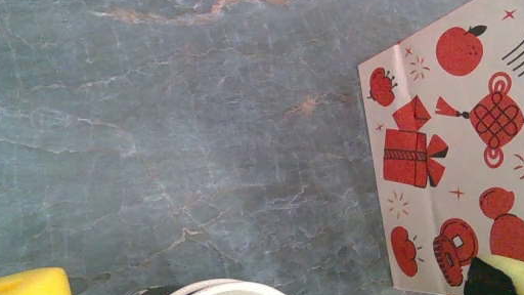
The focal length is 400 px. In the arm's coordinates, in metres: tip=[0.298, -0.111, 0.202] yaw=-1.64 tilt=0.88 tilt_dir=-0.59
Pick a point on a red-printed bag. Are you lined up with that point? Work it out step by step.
Red-printed bag: at (491, 137)
Where the gripper would land if lowered straight down: (113, 258)
Gap right in the picture ≈ 0.222 m
Gap up in the picture ≈ 0.077 m
Picture right, in the arm's axes = (cos(yaw), sin(yaw)) = (cos(-1.64), sin(-1.64)) = (-0.069, -0.998)
Picture up, in the arm's axes = (-sin(yaw), cos(yaw)) = (0.998, -0.069)
Move = gap right · picture right + gap up · picture up = 0.222 · (-0.069, -0.998) + 0.077 · (0.998, -0.069) = (0.062, -0.227) m
Target = tip + move = (0.298, -0.111) + (0.062, -0.227) = (0.360, -0.338) m
Distance to move = √(0.062² + (-0.227)²) = 0.235 m
Lined up (within 0.02 m)? 0.235 ≥ 0.02, so no
